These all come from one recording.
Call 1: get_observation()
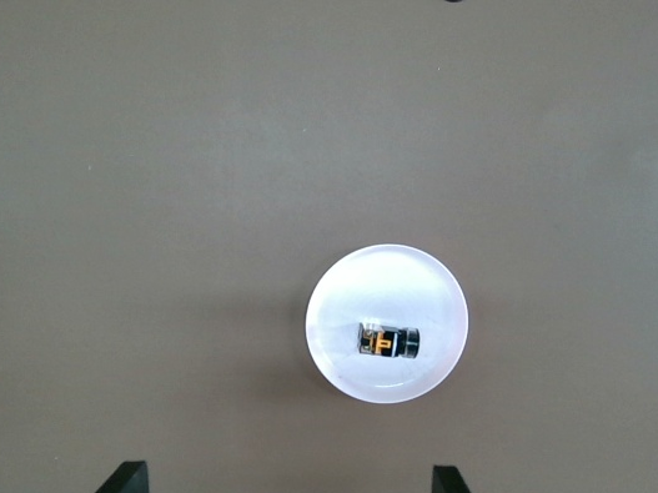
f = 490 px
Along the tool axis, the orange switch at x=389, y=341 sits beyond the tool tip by 37.1 cm.
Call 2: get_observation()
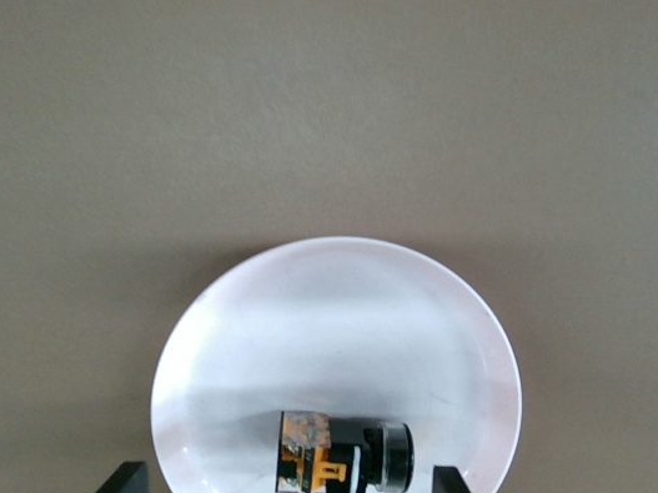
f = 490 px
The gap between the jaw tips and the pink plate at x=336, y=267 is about 10.9 cm.
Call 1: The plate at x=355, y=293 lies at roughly 56.1 cm from the camera.
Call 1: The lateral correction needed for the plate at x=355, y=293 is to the right.
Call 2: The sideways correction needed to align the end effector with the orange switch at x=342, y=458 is 1.9 cm right.
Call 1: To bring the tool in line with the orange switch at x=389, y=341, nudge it right.
